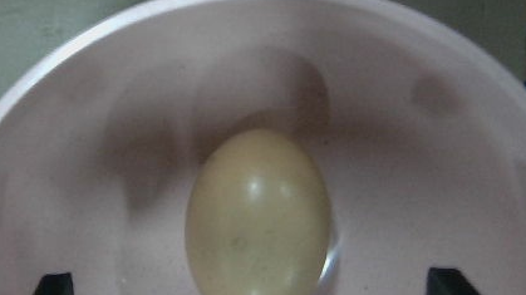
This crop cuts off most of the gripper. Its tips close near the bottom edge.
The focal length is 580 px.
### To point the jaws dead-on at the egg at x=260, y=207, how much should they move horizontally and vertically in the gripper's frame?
Right by 0.00 metres, up by 0.02 metres.

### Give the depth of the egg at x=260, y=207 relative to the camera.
~0.16 metres.

